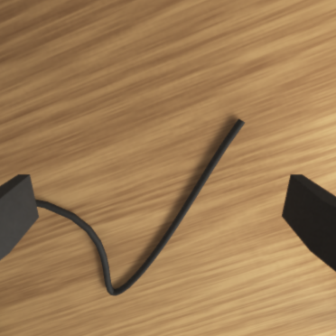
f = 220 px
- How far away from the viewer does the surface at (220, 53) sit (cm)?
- 16 cm
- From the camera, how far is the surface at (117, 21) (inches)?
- 6 in
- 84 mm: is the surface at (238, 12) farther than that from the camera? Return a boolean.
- True
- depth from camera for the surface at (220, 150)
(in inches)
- 7 in
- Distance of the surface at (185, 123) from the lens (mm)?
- 180 mm
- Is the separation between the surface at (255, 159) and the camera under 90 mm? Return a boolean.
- False
